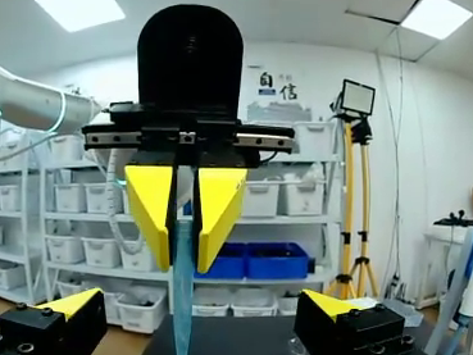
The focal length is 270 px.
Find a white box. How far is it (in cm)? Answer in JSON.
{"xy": [262, 194], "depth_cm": 170.1}
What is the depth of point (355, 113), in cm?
153.0
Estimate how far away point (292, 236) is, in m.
2.27
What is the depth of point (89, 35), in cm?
211.7
